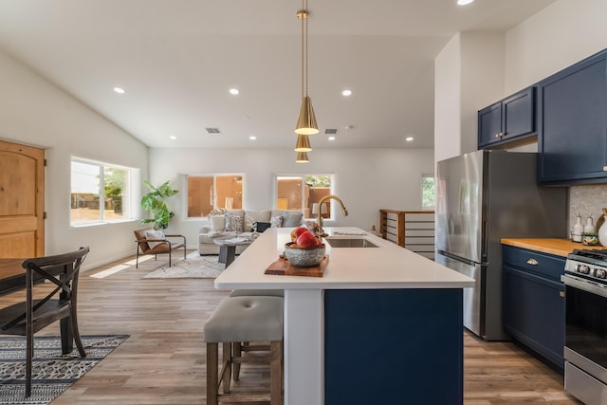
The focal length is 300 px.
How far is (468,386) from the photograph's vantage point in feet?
6.43

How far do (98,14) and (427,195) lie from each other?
6.84 meters

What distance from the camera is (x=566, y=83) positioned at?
2.23 metres

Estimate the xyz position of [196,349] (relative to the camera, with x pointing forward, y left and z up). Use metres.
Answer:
(2.44, 0.86, -1.18)

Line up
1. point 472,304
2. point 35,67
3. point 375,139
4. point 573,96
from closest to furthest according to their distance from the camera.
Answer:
point 573,96 → point 472,304 → point 35,67 → point 375,139

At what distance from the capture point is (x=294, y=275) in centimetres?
140

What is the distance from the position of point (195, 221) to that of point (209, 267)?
96.5 inches

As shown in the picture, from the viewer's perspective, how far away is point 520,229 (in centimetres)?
253

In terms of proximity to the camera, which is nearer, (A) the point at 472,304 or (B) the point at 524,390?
(B) the point at 524,390

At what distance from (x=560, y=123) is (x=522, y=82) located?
35.2 inches

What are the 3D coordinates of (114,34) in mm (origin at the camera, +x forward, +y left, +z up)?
(3467, 2160, 1916)

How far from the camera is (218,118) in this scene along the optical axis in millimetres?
5621

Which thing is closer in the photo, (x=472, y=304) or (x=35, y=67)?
(x=472, y=304)

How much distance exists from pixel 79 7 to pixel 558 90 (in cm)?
430

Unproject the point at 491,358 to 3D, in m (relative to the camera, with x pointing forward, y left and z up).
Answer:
(2.31, -1.43, -1.18)

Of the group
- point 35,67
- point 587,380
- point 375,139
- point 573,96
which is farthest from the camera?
point 375,139

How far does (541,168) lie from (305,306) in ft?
7.70

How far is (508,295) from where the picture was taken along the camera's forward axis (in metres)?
2.47

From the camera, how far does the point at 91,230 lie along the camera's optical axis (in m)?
5.25

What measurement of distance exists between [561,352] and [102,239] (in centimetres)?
645

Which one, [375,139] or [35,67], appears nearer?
[35,67]

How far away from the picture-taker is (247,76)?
168 inches

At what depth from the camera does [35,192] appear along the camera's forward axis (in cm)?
436
